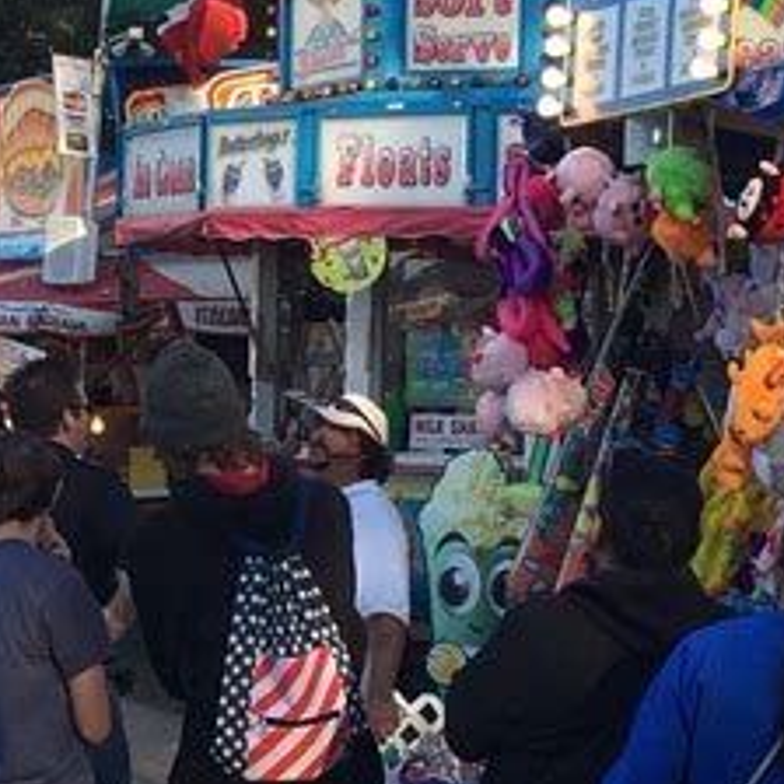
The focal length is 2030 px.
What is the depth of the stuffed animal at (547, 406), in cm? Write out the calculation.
Edges: (505, 401), (588, 401)
Physical span ≈ 30.5 cm
Span in pixels = 588 - 505 = 83 px
Depth = focal length * physical span / span in pixels = 2030 * 30.5 / 83 = 746.0 cm
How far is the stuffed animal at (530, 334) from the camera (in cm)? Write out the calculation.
Edges: (498, 331), (566, 331)
Physical span ≈ 26.5 cm
Span in pixels = 566 - 498 = 68 px
Depth = focal length * physical span / span in pixels = 2030 * 26.5 / 68 = 791.1 cm
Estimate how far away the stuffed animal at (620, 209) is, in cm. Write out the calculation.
Edges: (620, 172), (620, 247)
Physical span ≈ 26.5 cm
Span in pixels = 247 - 172 = 75 px
Depth = focal length * physical span / span in pixels = 2030 * 26.5 / 75 = 717.3 cm
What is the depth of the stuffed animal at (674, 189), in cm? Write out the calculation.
Edges: (679, 145), (680, 221)
Physical span ≈ 25.5 cm
Span in pixels = sqrt((680 - 679)^2 + (221 - 145)^2) = 76 px
Depth = focal length * physical span / span in pixels = 2030 * 25.5 / 76 = 681.1 cm
